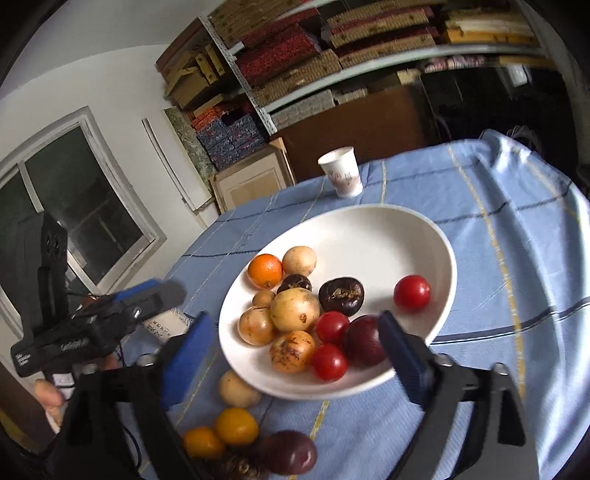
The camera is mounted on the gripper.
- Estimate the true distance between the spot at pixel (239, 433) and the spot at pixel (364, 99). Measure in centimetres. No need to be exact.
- Approximately 128 cm
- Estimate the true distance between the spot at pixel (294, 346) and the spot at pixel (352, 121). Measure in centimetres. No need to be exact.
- Approximately 119 cm
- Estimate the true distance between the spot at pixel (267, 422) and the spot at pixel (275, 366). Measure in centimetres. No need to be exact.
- Approximately 6 cm
